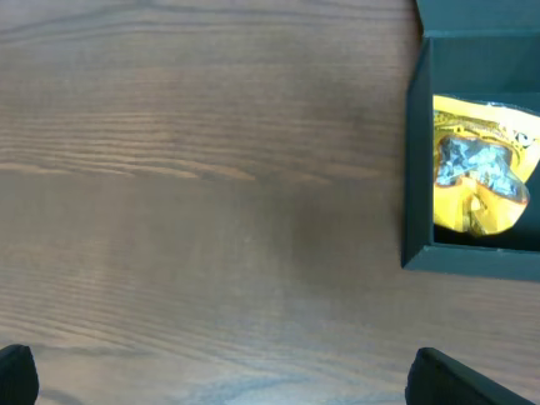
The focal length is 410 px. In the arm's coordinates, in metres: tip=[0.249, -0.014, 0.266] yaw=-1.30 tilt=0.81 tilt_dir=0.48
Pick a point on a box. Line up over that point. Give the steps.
Box: at (521, 54)
Spot straight below the gripper: (283, 367)
Error right in the image ≈ 0.208 m
Error up in the image ≈ 0.242 m
Image right, in the arm's axes = (cos(yaw), sin(yaw)) = (cos(-1.30), sin(-1.30)) = (0.267, -0.964)
Image up, in the arm's axes = (-sin(yaw), cos(yaw)) = (0.964, 0.267)
Move = error right × image right + error up × image up = 0.208 × (0.267, -0.964) + 0.242 × (0.964, 0.267) = (0.289, -0.136) m
Target = tip + move = (0.249, -0.014) + (0.289, -0.136) = (0.538, -0.150) m
Length of the move = √(0.289² + (-0.136)²) = 0.319 m
Lined up before moving (within 0.02 m)? 0.319 ≥ 0.02, so no
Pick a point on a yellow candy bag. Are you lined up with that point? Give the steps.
Yellow candy bag: at (491, 136)
Spot straight below the gripper: (283, 367)
Error right in the image ≈ 0.179 m
Error up in the image ≈ 0.178 m
Image right, in the arm's axes = (cos(yaw), sin(yaw)) = (cos(-1.30), sin(-1.30)) = (0.267, -0.964)
Image up, in the arm's axes = (-sin(yaw), cos(yaw)) = (0.964, 0.267)
Move = error right × image right + error up × image up = 0.179 × (0.267, -0.964) + 0.178 × (0.964, 0.267) = (0.219, -0.125) m
Target = tip + move = (0.249, -0.014) + (0.219, -0.125) = (0.468, -0.139) m
Length of the move = √(0.219² + (-0.125)²) = 0.252 m
Lined up (within 0.02 m)? 0.252 ≥ 0.02, so no
